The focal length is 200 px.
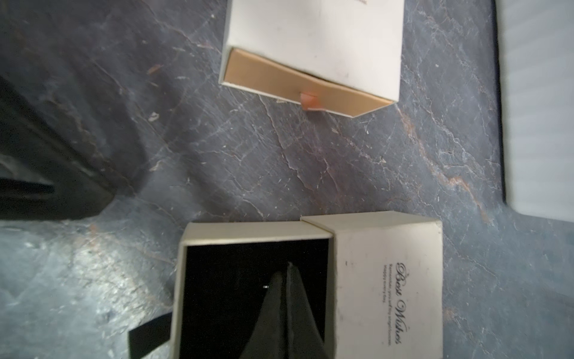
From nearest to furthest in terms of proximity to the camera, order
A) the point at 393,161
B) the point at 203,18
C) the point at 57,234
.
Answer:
the point at 57,234
the point at 203,18
the point at 393,161

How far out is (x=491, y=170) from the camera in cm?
21.4

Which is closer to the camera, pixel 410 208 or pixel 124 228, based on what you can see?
pixel 124 228

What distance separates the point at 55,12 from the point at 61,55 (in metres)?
0.02

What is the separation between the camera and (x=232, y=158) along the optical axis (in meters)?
0.11

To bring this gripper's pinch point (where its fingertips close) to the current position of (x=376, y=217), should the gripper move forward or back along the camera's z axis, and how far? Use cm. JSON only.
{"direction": "forward", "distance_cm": 3.4}

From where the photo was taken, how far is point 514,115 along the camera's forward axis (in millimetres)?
204

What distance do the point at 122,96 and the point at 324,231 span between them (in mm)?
112

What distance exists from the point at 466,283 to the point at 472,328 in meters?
0.04

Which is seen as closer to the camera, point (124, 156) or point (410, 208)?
point (124, 156)

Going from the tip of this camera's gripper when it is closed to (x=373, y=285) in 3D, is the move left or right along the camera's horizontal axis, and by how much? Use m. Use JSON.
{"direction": "right", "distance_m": 0.045}

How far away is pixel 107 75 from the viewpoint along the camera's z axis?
0.09 metres

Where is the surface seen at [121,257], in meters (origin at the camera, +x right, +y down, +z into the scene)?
(-0.073, 0.035, 0.091)

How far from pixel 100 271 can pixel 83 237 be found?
16 millimetres

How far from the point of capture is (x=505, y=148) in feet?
0.70

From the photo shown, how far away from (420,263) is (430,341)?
46 millimetres

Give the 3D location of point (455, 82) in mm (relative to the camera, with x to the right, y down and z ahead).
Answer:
(165, -81, 191)

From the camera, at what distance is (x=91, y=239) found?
0.09m

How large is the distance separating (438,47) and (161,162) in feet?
0.79

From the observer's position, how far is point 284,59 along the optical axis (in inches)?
3.33

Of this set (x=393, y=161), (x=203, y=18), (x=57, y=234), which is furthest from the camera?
(x=393, y=161)

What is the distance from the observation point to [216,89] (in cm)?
10.7

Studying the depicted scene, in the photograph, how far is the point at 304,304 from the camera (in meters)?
0.07

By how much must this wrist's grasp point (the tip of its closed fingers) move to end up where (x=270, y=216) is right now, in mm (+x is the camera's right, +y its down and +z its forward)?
(-8, -27, 23)

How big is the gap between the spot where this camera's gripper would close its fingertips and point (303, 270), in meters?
0.02

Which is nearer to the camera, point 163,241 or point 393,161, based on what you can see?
point 163,241

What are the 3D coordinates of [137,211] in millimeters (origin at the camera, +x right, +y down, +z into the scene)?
(-68, 16, 94)
